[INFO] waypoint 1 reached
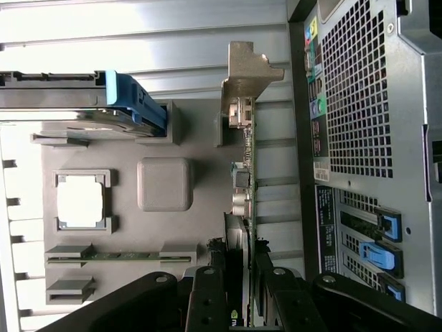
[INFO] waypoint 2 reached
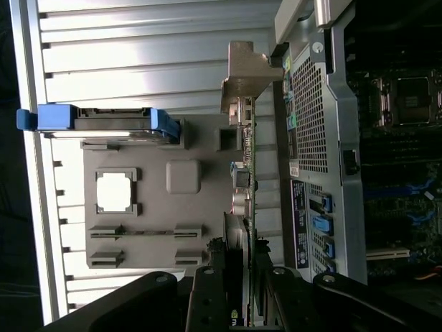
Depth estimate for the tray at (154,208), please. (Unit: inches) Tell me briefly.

Approximately 15.0in.

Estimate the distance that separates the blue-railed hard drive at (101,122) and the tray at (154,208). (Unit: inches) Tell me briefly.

7.0in or so.

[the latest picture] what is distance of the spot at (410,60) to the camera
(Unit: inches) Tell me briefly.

The spot at (410,60) sits about 14.3in away.

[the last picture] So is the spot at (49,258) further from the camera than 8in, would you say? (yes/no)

yes

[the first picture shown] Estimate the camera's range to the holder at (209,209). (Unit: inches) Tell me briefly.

It's roughly 11.5in from the lens.

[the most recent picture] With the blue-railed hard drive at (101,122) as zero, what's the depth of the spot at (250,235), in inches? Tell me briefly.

Something like -3.5in.

